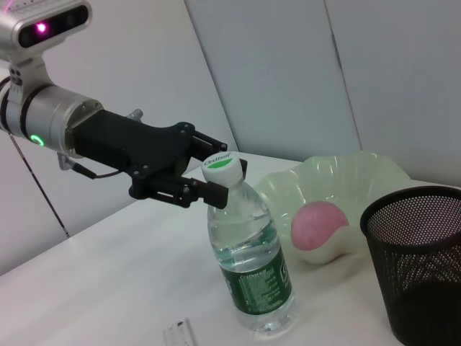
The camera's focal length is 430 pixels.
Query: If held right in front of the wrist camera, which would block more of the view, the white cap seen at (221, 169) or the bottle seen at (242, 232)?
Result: the bottle
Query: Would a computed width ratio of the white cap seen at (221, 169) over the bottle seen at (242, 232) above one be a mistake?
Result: yes
